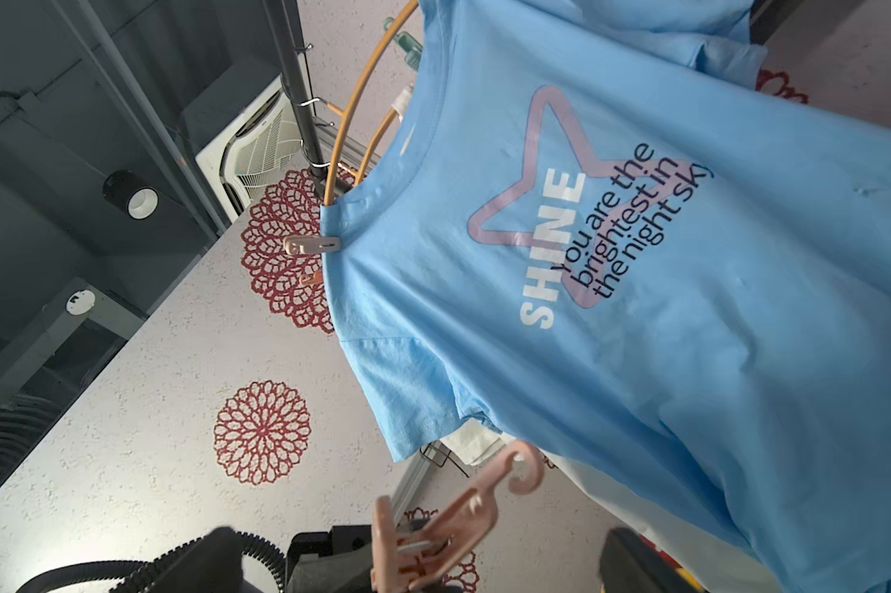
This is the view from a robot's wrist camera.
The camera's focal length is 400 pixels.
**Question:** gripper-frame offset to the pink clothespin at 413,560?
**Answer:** 0.004 m left, 0.033 m down, 0.021 m forward

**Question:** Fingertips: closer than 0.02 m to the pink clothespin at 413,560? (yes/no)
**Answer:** no

